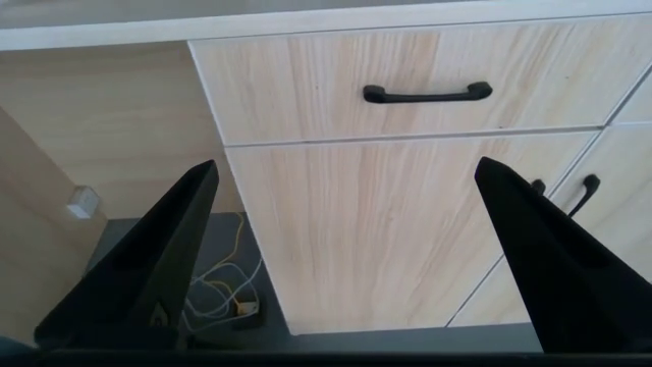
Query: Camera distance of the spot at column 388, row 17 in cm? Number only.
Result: 29.1
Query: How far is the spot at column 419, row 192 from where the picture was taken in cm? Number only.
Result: 46.1
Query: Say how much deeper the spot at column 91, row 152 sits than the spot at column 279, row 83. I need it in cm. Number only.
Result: 77.5
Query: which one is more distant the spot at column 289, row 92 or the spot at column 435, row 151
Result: spot at column 435, row 151
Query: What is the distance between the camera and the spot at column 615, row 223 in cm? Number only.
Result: 62.2
